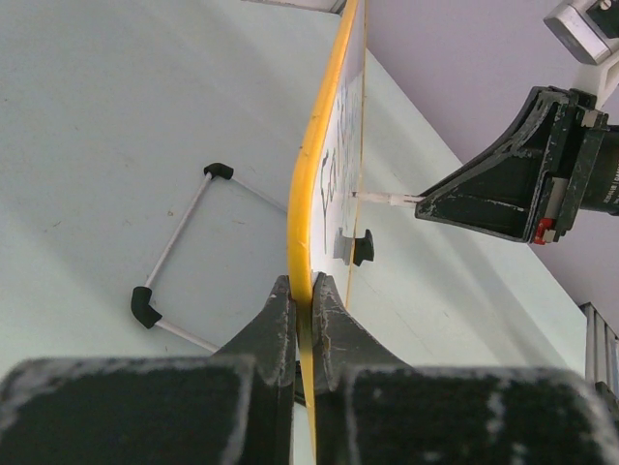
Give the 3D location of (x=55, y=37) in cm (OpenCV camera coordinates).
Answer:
(-20.5, -15.8, 33.5)

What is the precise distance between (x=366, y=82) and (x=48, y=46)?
48.1cm

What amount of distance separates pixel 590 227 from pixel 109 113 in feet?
2.48

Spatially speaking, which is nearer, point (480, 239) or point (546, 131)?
point (546, 131)

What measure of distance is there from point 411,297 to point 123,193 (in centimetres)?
29.5

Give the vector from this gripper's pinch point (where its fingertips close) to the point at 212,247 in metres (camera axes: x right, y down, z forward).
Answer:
(-0.073, -0.008, 0.165)

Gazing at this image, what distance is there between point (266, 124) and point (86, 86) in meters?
0.18

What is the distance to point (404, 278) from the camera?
450 millimetres

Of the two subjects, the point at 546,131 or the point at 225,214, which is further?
the point at 225,214

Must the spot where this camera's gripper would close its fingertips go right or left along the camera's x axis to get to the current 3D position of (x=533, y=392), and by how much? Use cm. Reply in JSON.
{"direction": "right", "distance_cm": 1.8}

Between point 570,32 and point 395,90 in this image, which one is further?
point 395,90

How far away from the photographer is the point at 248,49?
0.51 metres

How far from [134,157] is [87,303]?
0.12 meters

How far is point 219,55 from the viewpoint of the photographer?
1.525ft

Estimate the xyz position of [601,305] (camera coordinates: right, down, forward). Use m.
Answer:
(0.534, 0.134, 0.749)

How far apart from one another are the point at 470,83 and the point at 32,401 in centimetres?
81.5

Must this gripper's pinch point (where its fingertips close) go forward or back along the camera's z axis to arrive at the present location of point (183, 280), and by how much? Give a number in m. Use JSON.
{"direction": "forward", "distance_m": 0.135}

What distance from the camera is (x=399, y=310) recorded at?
0.41 m

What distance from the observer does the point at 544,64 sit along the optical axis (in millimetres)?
665

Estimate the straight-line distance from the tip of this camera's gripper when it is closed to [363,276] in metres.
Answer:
0.26

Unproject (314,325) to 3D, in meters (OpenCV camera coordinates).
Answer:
(0.001, 0.022, 0.096)

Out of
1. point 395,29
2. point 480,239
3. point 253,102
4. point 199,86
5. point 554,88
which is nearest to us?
point 554,88

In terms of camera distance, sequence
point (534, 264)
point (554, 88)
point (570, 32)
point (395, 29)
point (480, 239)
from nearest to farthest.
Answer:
point (570, 32)
point (554, 88)
point (480, 239)
point (534, 264)
point (395, 29)

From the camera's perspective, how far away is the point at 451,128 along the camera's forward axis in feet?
2.55

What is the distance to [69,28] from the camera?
13.75 inches

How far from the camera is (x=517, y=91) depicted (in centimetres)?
69.8

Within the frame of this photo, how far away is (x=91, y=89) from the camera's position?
0.33 meters
